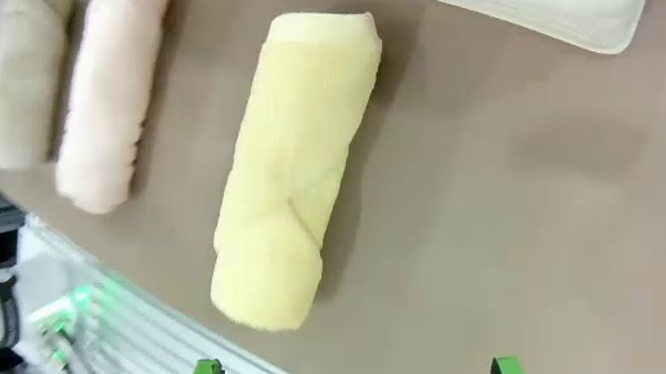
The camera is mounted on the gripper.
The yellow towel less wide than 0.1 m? Yep.
